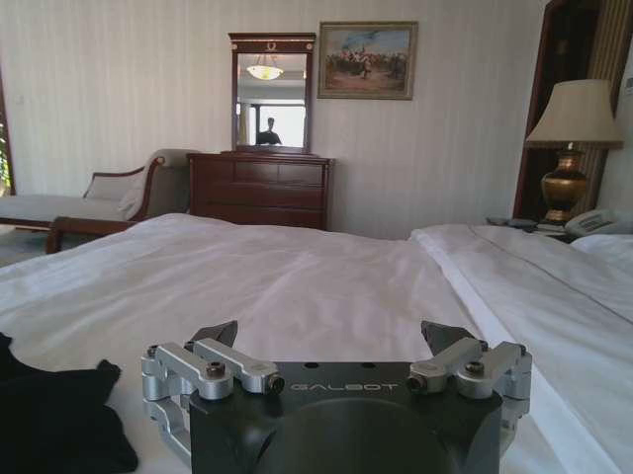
Tell me whether the shirt at (49,415) is closer to the camera than the surface at (100,155). Return JSON. Answer: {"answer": true}
How far does the surface at (281,63) lie from the point of view of this shot, in m? Round it. Return JSON. Answer: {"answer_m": 3.2}
Determine the distance from the surface at (100,155) to the shirt at (49,415). I need it in m. Round it. Return JSON. Answer: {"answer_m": 3.8}
How far do you reckon the surface at (159,93) is from the surface at (141,76), in m? Round it. Return JSON. Answer: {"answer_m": 0.2}
Please give distance of the surface at (327,245) from the surface at (281,63). I need it in m. Round it. Return JSON. Answer: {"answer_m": 2.4}
What depth does the camera see the surface at (475,278) at, in m? Round it. Return JSON. Answer: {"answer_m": 0.8}
